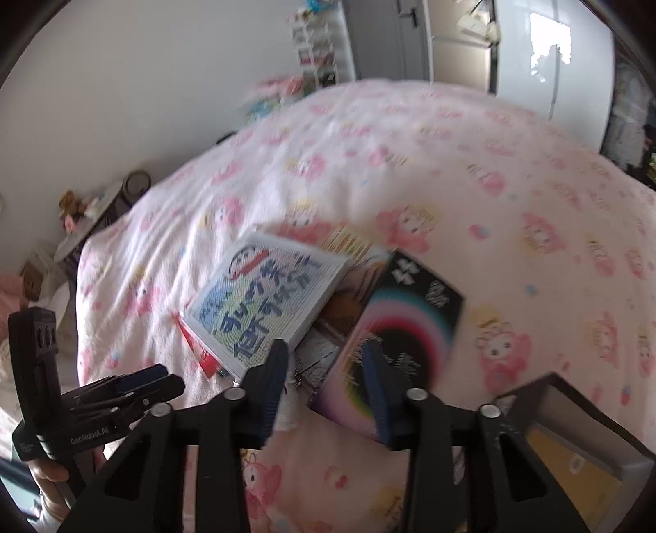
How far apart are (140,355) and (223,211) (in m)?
0.28

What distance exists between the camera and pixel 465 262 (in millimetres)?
278

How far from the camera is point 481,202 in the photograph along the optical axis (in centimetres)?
32.1

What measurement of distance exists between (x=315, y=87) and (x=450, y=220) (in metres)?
1.83

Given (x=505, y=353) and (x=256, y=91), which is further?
(x=256, y=91)

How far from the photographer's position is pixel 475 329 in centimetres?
23.8

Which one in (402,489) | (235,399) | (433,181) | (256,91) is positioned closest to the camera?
(235,399)

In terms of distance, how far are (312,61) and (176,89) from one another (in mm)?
1095

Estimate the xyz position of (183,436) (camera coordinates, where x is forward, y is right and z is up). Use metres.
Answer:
(0.061, -0.047, -0.052)

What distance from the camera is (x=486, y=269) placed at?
267 mm

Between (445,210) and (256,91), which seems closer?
(445,210)

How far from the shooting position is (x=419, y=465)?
0.05 metres

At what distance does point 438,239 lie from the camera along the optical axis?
30.2 centimetres

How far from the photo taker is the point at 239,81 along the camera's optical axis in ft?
4.33

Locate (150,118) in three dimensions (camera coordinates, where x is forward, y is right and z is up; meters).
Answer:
(1.104, -1.142, 1.051)

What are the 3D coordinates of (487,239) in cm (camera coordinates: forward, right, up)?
(28.7, 21.8, 5.4)

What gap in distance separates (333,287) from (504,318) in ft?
0.66

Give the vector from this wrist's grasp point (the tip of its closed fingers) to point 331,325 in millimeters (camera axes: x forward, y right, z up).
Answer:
(128, 6, -11)

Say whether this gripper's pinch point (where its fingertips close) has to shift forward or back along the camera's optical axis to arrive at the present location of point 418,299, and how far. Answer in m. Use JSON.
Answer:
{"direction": "forward", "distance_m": 0.109}

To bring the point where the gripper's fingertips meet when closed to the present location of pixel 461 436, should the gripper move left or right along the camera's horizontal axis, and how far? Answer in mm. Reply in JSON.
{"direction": "right", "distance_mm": 43}

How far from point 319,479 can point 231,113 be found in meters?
1.99

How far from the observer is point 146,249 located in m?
0.42

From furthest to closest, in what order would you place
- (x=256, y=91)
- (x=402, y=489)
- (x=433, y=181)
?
(x=256, y=91)
(x=433, y=181)
(x=402, y=489)

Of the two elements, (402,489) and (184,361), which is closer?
(402,489)

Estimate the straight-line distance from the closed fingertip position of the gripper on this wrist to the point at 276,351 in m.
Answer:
0.03

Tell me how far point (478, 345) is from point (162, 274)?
46.6 centimetres

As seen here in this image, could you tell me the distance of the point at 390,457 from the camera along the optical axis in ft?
0.61
